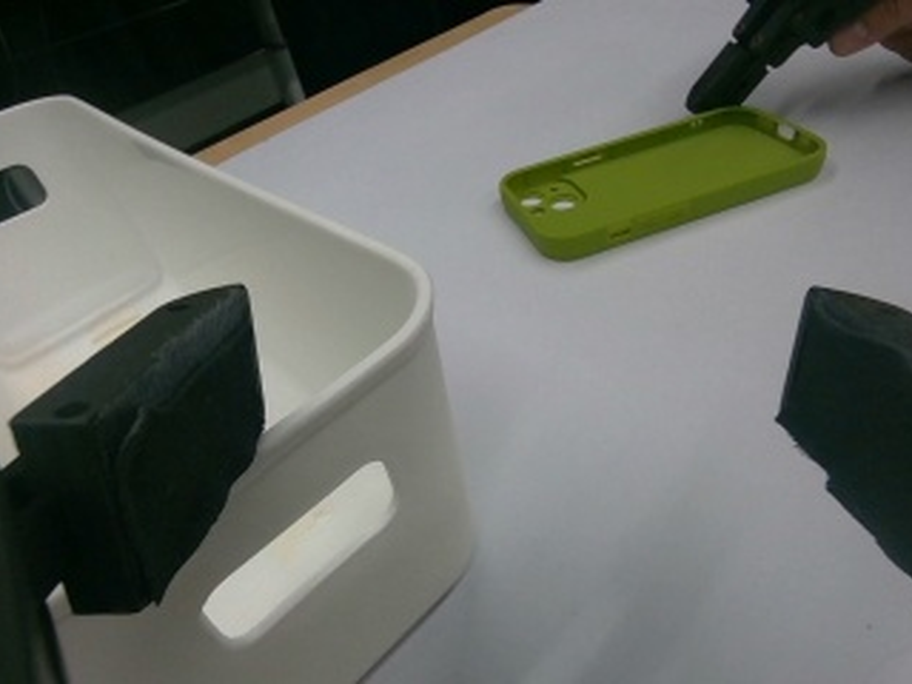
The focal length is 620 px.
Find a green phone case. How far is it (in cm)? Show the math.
Position in the image: (634, 186)
Edges: (518, 223), (810, 133)
Size in pixels = √((810 − 518)² + (223 − 133)²) = 306 px
Actual size ≈ 16.0 cm
Depth = focal length × actual size ÷ size in pixels = 620 × 16.0 ÷ 306 = 32.4 cm
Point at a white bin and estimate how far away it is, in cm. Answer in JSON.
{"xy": [9, 297], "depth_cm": 29.0}
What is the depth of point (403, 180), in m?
0.376
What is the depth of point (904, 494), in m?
0.073
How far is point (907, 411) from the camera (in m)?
0.072
